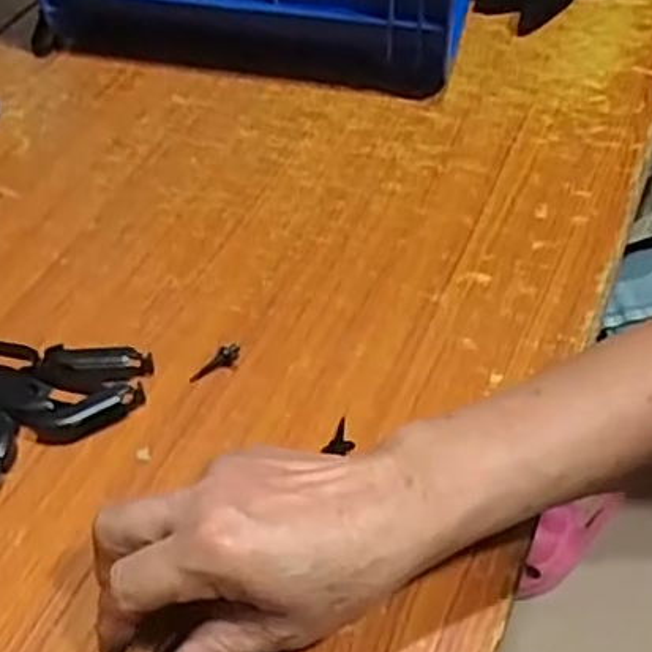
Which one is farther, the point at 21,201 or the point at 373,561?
the point at 21,201

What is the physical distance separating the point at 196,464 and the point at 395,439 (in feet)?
0.399

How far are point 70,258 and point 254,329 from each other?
0.416 feet

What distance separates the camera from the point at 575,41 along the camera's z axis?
68.6 centimetres

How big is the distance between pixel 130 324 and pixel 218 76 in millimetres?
242

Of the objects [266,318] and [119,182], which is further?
[119,182]

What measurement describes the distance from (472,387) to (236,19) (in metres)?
0.330

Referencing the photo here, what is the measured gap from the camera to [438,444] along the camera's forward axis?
1.131 ft

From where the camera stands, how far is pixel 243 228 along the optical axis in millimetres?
550

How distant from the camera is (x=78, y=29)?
67.3 centimetres

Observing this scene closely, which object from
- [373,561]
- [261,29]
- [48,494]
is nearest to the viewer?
[373,561]

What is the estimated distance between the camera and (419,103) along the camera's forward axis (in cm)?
63.7

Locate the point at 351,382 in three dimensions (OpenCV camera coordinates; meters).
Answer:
(0.013, 0.031, 0.463)

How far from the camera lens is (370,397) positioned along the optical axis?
45.9 centimetres

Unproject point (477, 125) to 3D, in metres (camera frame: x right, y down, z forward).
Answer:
(0.104, -0.136, 0.623)

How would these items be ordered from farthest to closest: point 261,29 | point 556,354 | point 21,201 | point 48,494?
1. point 261,29
2. point 21,201
3. point 556,354
4. point 48,494

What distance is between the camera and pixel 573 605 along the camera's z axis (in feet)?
3.278

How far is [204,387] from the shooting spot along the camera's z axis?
462 mm

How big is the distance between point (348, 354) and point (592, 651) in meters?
0.654

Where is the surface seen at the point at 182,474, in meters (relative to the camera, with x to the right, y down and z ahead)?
(-0.070, 0.073, 0.425)

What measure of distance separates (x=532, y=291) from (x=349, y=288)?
10.5cm

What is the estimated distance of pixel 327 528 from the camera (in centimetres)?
32.2

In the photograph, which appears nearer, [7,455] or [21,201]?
[7,455]
